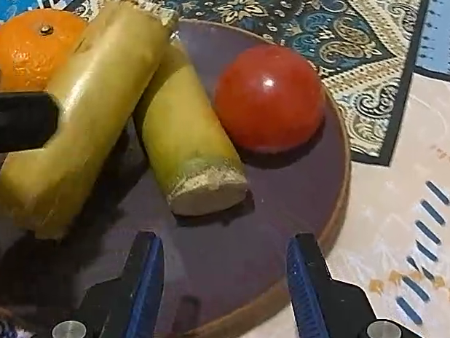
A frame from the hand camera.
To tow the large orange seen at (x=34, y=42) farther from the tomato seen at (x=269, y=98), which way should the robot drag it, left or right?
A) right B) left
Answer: B
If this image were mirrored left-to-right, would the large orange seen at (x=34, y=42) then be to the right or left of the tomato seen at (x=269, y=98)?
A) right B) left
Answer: A
